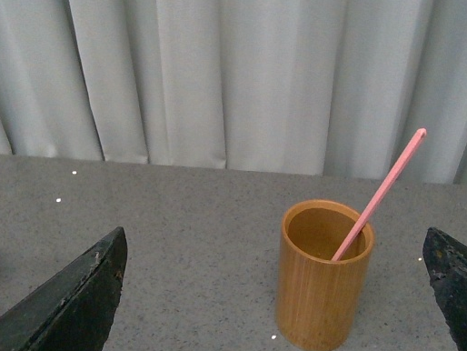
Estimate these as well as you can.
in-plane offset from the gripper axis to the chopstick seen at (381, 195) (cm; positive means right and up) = [11.5, -11.7]
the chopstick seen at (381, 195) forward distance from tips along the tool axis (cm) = 17.9
